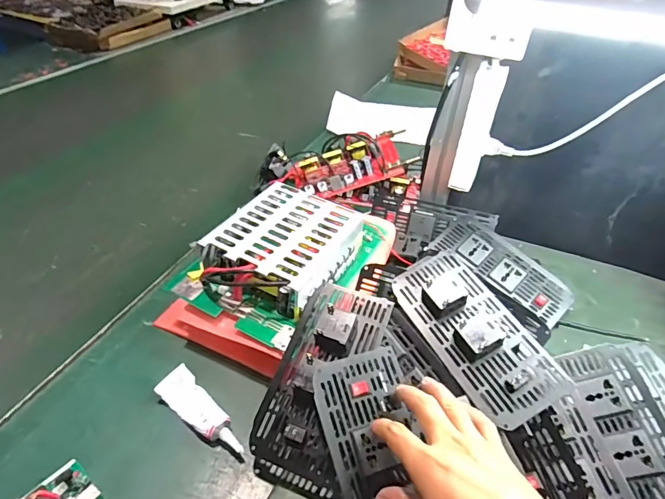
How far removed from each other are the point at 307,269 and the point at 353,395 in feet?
0.475

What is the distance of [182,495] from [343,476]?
0.512 feet

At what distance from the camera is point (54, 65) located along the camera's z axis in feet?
4.038

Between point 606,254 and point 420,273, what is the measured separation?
0.388 metres

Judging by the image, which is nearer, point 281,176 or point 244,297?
point 244,297

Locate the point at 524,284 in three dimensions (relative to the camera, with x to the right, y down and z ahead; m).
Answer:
(0.263, 0.047, 0.590)

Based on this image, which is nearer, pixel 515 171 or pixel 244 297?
pixel 244 297

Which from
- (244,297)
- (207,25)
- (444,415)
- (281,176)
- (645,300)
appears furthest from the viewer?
(207,25)

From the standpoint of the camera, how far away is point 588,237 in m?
0.677

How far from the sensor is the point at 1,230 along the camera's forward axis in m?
0.687

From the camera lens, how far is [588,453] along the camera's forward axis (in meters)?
0.407

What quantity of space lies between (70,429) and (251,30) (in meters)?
1.774

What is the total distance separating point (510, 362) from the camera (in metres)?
0.423

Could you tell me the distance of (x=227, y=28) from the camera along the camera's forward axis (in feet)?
5.728

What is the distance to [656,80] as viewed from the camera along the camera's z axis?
20.07 inches

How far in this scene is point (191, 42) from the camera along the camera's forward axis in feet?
5.247

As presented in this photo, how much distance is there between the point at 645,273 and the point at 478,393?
17.71 inches

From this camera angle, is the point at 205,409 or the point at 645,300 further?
the point at 645,300

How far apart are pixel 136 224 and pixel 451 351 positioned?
20.22 inches

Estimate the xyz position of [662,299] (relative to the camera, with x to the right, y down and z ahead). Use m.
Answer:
(0.471, 0.071, 0.617)

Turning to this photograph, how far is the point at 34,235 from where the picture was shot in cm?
66.5

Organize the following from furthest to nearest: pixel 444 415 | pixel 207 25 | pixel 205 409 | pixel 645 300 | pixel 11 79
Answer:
pixel 207 25 > pixel 11 79 > pixel 645 300 > pixel 205 409 > pixel 444 415

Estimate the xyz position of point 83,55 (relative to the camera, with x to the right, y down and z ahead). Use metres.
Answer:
(-0.754, -0.586, 1.310)
